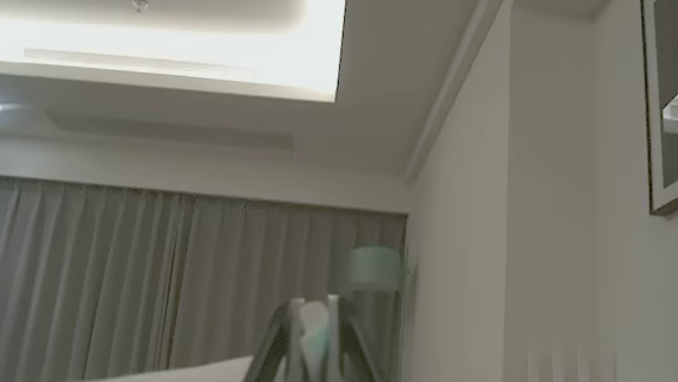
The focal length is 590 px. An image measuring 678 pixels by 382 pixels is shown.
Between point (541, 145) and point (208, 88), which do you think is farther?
point (208, 88)

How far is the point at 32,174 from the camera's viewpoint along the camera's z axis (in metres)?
3.658

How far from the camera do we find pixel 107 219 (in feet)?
11.897

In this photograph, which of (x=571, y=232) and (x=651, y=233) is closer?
(x=651, y=233)

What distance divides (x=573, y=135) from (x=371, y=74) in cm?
119.6

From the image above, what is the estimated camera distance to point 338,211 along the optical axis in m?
3.700

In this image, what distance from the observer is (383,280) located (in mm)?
3057

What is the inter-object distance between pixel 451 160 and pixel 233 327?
1.664m

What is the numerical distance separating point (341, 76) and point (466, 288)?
1273 mm

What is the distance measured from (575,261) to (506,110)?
51.5cm

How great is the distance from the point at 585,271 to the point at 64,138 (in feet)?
10.707

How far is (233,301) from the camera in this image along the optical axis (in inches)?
136.59

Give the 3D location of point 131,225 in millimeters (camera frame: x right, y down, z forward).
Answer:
(-1299, 216, 3621)

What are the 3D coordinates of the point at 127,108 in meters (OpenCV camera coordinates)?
(-1.202, -0.462, 3.373)

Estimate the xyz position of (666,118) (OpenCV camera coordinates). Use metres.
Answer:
(0.768, -0.166, 1.439)

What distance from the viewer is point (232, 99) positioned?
3184 millimetres

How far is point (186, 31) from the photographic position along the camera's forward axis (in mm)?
2664

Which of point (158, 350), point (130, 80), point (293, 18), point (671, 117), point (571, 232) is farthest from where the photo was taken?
point (158, 350)

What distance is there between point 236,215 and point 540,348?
7.915 ft

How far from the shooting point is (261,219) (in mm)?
3672

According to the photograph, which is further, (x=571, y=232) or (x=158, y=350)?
(x=158, y=350)

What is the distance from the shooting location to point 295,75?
288.6 centimetres

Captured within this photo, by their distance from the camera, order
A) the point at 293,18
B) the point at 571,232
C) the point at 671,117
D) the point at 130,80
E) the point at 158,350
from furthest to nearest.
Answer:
the point at 158,350 > the point at 130,80 > the point at 293,18 > the point at 571,232 > the point at 671,117
